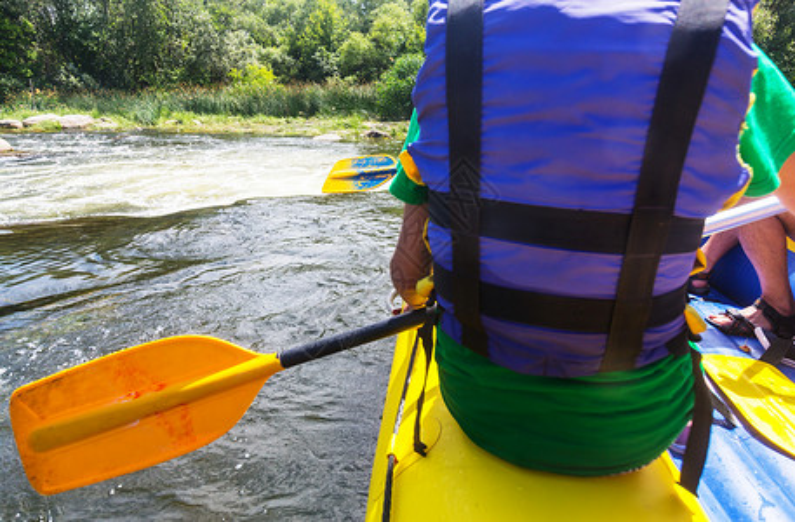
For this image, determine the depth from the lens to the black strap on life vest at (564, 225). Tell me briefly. It's 83.4 cm away.
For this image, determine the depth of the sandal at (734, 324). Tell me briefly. It's 179.1 cm away.
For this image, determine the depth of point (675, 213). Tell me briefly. It's 82.0 cm away.
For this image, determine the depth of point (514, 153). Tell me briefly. It's 83.7 cm away.
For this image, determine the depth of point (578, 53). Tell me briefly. It's 77.9 cm away.
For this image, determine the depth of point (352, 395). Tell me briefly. It's 214.3 cm away.
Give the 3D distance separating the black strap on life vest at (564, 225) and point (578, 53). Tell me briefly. Close to 24.5 cm.
